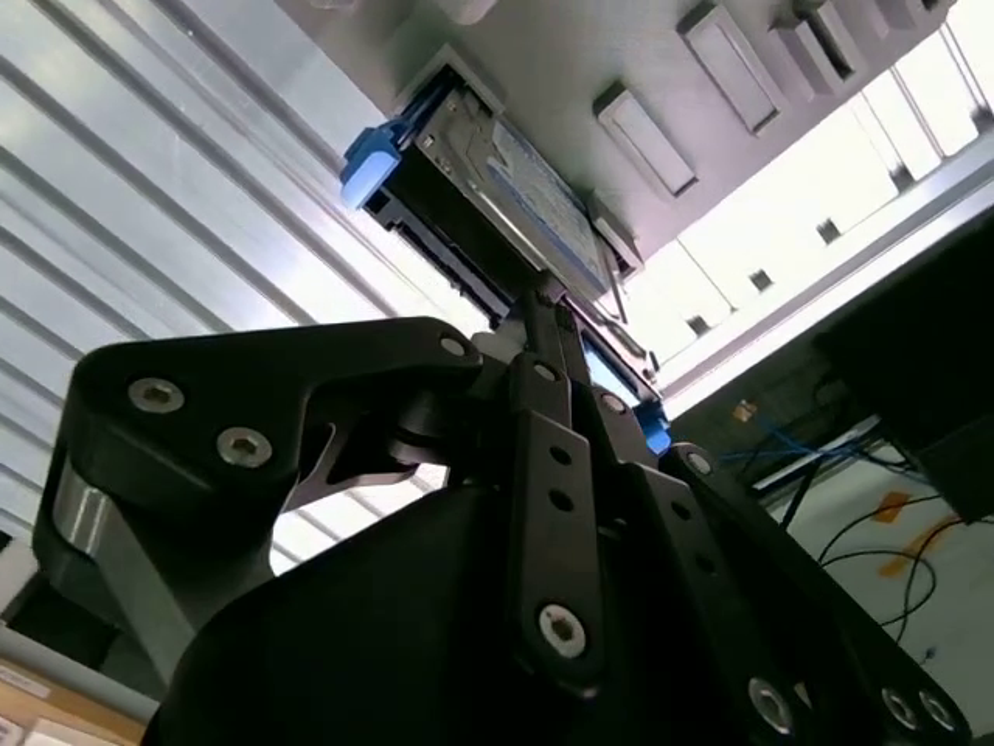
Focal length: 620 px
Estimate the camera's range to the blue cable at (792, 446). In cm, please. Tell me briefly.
Depth: 135 cm.
